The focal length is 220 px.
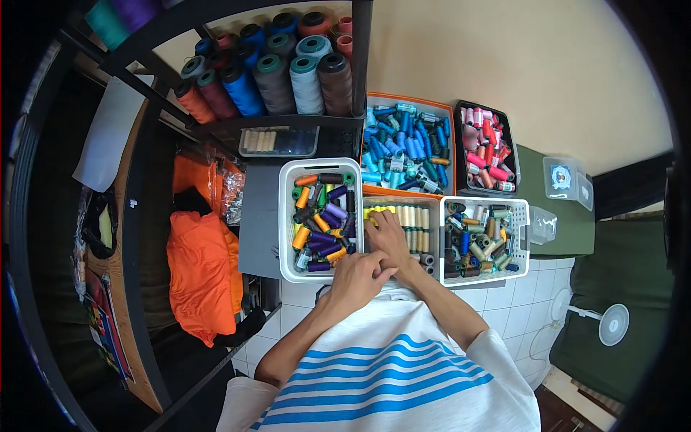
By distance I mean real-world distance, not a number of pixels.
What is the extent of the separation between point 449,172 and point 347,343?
1.508 feet

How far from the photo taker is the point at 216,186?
2.148ft

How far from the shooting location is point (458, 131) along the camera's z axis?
46.8 cm

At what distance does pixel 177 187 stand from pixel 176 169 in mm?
63

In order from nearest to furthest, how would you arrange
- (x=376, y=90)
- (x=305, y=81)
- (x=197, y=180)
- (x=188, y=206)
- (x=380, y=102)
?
1. (x=305, y=81)
2. (x=376, y=90)
3. (x=380, y=102)
4. (x=197, y=180)
5. (x=188, y=206)

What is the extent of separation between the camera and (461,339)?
357 mm

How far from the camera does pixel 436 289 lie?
1.365 ft

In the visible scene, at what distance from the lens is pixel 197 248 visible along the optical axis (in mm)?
637

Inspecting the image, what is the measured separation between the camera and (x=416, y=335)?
0.327 meters

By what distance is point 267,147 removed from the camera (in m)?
0.480

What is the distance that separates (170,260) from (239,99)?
70.6 cm

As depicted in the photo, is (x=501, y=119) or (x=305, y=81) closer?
(x=305, y=81)

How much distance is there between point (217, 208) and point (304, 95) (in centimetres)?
59.7

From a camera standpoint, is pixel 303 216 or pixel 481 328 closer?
pixel 481 328

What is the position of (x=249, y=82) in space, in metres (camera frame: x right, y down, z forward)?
(-0.127, -0.183, 0.238)

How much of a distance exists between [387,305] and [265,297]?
1119 millimetres

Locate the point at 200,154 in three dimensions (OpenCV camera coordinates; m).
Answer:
(-0.500, -0.224, 0.635)

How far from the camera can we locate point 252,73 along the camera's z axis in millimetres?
225

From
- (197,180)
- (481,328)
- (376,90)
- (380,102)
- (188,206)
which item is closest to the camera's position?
(481,328)

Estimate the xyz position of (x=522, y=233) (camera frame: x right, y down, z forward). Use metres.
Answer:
(0.506, 0.044, 0.474)

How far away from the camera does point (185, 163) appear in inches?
24.24

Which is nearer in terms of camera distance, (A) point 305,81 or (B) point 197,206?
(A) point 305,81

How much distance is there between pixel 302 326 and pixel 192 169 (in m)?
0.621
